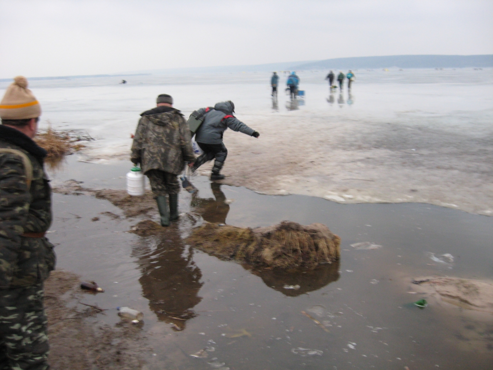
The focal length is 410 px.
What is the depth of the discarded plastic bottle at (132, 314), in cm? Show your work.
Edges: (118, 312), (143, 317)
Actual size ≈ 21.2 cm
Size in the image = sqrt((143 - 118)^2 + (317 - 312)^2) = 25 px
Distance = focal length * actual size / size in the image = 410 * 21.2 / 25 = 347.7 cm
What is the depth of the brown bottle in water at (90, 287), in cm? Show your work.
Edges: (80, 284), (104, 290)
Actual size ≈ 22.5 cm
Size in the image = sqrt((104 - 80)^2 + (290 - 284)^2) = 25 px
Distance = focal length * actual size / size in the image = 410 * 22.5 / 25 = 369.0 cm
